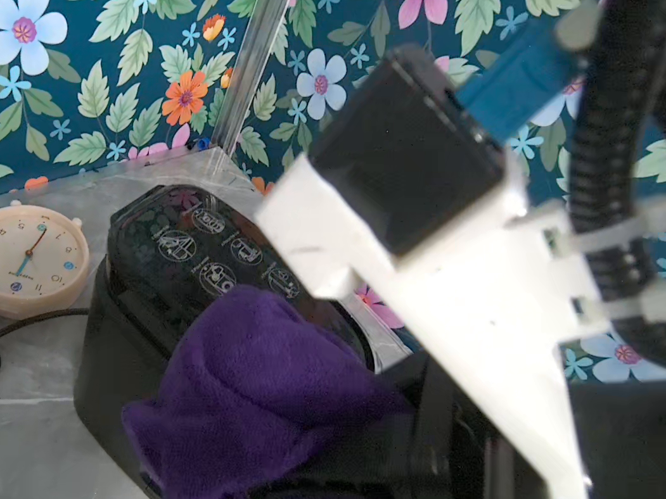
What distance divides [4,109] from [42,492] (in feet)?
1.27

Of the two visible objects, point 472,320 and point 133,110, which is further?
point 133,110

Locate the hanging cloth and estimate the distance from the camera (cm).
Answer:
[246, 381], 12.9 cm

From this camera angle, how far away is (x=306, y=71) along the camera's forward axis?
0.67 m

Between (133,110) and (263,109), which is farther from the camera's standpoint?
(263,109)

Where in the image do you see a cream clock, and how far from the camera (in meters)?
(26, 260), 0.401 meters

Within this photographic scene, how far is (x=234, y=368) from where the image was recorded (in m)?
0.13

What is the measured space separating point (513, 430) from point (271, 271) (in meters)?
0.20

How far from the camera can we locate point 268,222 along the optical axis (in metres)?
0.09

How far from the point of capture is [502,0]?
527mm

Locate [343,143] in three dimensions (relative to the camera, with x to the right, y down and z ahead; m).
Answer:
(0.001, -0.018, 0.085)

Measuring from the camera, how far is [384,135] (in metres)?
0.08

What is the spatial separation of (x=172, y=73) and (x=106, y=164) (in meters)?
0.16

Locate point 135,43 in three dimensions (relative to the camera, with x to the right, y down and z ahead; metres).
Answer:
(-0.250, -0.244, 0.518)

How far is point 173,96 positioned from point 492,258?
641 millimetres

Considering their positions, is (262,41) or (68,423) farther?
(262,41)

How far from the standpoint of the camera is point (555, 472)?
3.63 inches

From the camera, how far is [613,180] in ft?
0.27

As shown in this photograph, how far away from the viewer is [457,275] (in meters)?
0.09
